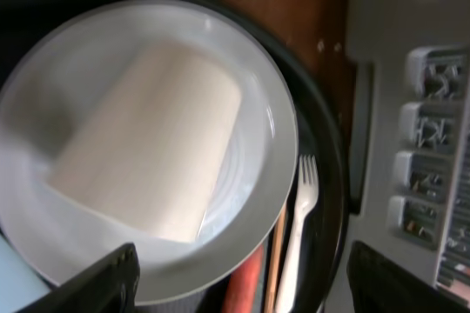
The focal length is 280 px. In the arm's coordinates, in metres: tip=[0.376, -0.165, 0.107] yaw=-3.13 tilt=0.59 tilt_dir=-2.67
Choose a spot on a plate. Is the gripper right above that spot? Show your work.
Plate: at (65, 74)
Spot straight below the gripper: (197, 215)
Offset right in the picture ~ -0.046 m
Offset up in the picture ~ 0.065 m
Picture right, in the arm's axes = (cos(yaw), sin(yaw)) = (cos(-3.13), sin(-3.13)) = (-1.000, -0.012)
Picture up, in the arm's axes = (-sin(yaw), cos(yaw)) = (0.012, -1.000)
Move = offset right * picture right + offset up * picture up = -0.046 * (-1.000, -0.012) + 0.065 * (0.012, -1.000) = (0.047, -0.064) m
Target = tip + move = (0.376, -0.165) + (0.047, -0.064) = (0.423, -0.229) m
Distance to move = sqrt(0.047**2 + (-0.064)**2) = 0.079 m
Lined up (within 0.02 m)? 0.079 >= 0.02, so no
